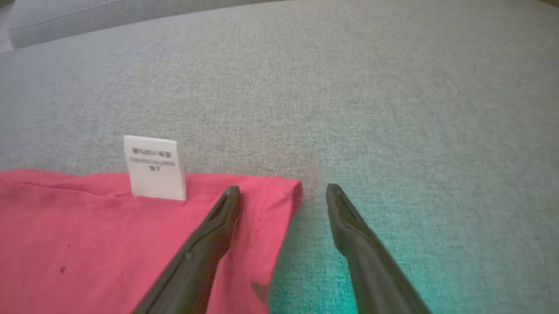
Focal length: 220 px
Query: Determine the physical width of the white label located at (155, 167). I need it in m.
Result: 0.026 metres or so.
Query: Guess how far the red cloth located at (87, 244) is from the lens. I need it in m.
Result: 0.104 metres from the camera.
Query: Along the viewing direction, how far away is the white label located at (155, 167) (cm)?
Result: Maybe 10.0 centimetres.
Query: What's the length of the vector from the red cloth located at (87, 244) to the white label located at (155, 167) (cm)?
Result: 5.4 centimetres
